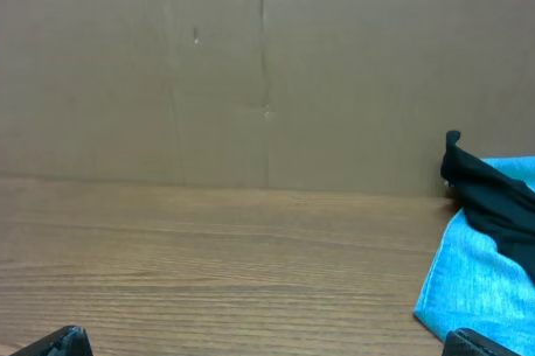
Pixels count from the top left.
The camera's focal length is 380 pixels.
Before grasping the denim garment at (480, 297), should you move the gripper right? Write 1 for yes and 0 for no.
1
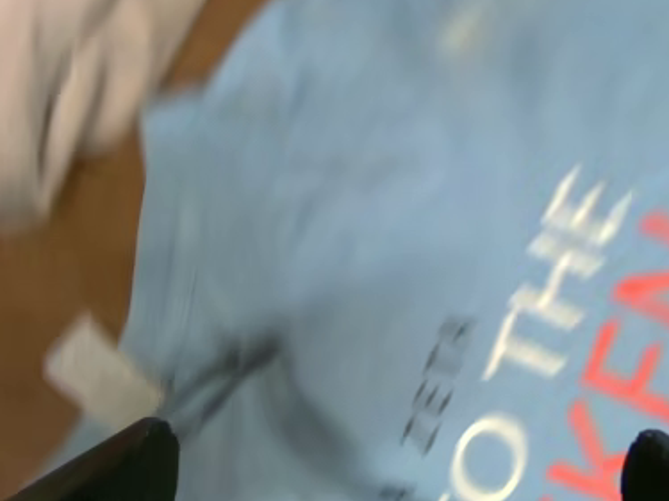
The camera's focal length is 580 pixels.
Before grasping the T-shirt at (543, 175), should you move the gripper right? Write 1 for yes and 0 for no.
1
